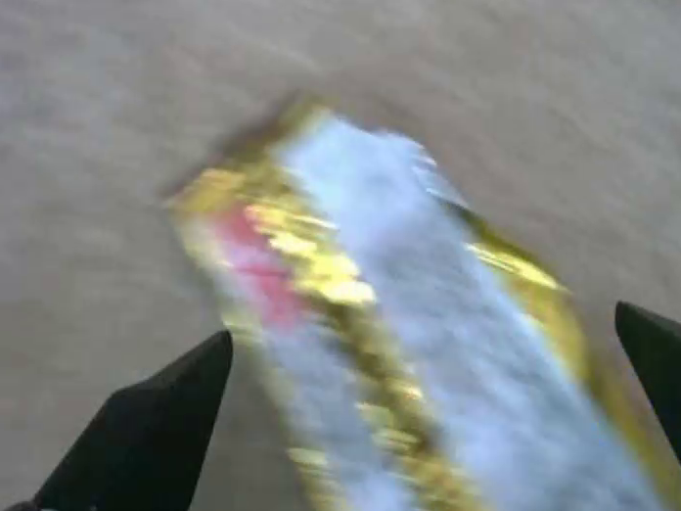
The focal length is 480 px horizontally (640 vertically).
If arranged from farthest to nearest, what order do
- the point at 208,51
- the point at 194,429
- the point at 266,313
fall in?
the point at 208,51
the point at 266,313
the point at 194,429

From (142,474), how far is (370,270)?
0.072 m

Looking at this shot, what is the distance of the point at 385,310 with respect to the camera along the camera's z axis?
133 millimetres

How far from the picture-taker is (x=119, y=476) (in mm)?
81

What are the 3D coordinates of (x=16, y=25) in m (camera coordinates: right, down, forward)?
(-0.122, -0.065, 0.196)

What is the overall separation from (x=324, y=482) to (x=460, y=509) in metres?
0.034

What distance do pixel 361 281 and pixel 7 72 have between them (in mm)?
145

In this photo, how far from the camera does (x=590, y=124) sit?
16.7cm

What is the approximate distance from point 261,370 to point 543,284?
0.082 metres

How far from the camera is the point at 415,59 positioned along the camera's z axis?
0.600 ft

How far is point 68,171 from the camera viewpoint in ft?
0.545

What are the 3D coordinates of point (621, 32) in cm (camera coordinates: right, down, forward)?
(11.4, -6.8, 18.6)

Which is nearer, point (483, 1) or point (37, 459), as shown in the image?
point (37, 459)

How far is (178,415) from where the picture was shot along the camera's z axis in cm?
10.0

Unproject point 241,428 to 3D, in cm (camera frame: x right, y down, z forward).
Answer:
(-2.6, 3.5, 13.1)

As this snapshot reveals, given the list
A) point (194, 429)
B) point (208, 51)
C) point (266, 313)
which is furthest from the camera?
point (208, 51)

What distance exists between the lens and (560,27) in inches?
7.41

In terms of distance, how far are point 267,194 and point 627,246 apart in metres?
0.115

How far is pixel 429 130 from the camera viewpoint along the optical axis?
16.8cm

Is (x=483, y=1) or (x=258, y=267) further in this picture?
(x=483, y=1)

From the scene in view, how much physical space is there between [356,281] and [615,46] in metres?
0.133

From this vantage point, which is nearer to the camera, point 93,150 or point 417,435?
point 417,435

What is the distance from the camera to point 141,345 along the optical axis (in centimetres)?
14.0
